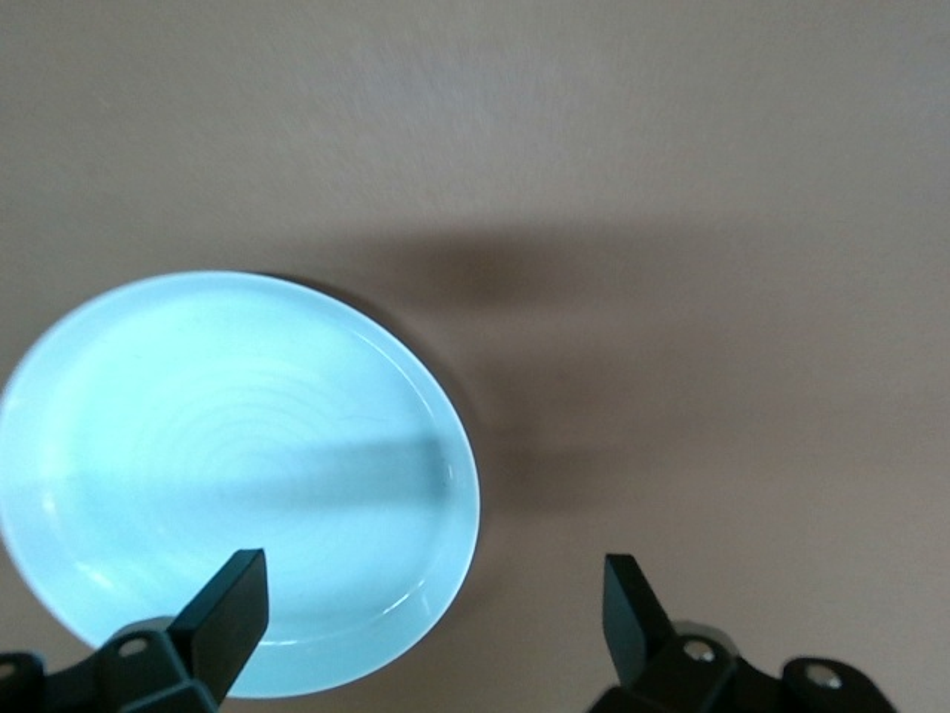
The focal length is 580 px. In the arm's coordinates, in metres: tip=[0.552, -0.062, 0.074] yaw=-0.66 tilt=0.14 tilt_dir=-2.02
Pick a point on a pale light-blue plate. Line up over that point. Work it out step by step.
Pale light-blue plate: at (199, 416)
Where the gripper would land: (444, 459)
Offset right in the picture ≈ -0.098 m
Offset up in the picture ≈ 0.020 m
Picture right, in the arm's axes = (cos(yaw), sin(yaw)) = (cos(-0.66), sin(-0.66)) = (0.790, -0.613)
Picture up, in the arm's axes = (-sin(yaw), cos(yaw)) = (0.613, 0.790)
Move = offset right × picture right + offset up × picture up = -0.098 × (0.790, -0.613) + 0.020 × (0.613, 0.790) = (-0.065, 0.076) m
Goal = tip + move = (0.552, -0.062) + (-0.065, 0.076) = (0.487, 0.014) m
Length of the move = √((-0.065)² + 0.076²) = 0.100 m
Lined up to begin with (within 0.02 m)? 0.100 ≥ 0.02, so no
